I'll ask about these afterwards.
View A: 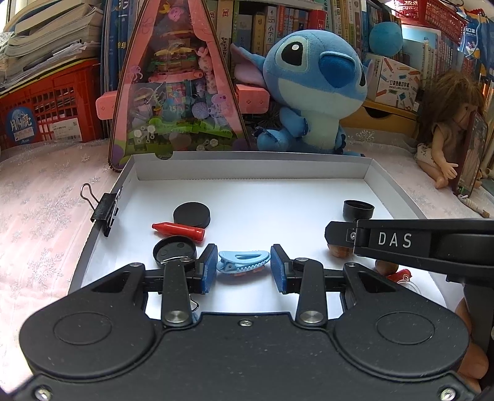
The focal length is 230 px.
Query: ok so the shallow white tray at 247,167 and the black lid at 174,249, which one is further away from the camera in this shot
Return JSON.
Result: {"estimate": "shallow white tray"}
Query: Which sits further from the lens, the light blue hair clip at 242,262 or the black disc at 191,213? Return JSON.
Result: {"estimate": "black disc"}
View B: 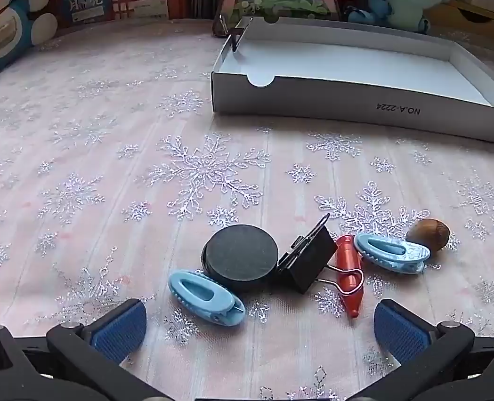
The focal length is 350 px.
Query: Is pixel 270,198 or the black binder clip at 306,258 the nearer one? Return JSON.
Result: {"estimate": "black binder clip at 306,258"}
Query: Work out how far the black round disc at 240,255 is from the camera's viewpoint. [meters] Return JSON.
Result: {"estimate_m": 0.159}
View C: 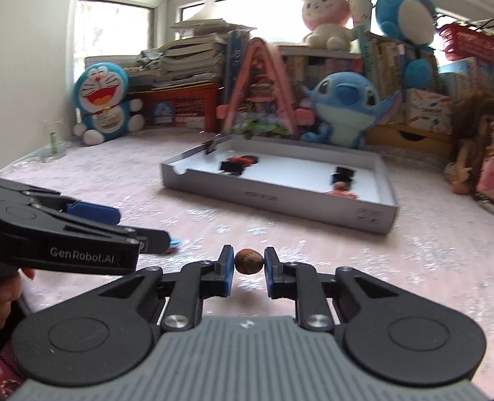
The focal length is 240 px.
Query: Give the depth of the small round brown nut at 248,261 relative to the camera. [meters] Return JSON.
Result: {"estimate_m": 0.131}
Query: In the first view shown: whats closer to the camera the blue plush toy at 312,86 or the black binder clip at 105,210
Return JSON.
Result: {"estimate": "black binder clip"}
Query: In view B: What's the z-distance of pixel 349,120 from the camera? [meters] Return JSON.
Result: {"estimate_m": 0.271}
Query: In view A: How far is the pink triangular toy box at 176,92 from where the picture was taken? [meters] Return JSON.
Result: {"estimate_m": 0.242}
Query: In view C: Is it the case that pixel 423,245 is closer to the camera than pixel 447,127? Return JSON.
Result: {"estimate": true}
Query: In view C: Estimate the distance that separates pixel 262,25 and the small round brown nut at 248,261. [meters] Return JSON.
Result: {"estimate_m": 0.849}
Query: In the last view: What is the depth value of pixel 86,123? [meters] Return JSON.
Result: {"estimate_m": 0.584}
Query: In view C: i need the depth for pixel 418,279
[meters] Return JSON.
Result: {"estimate_m": 0.173}
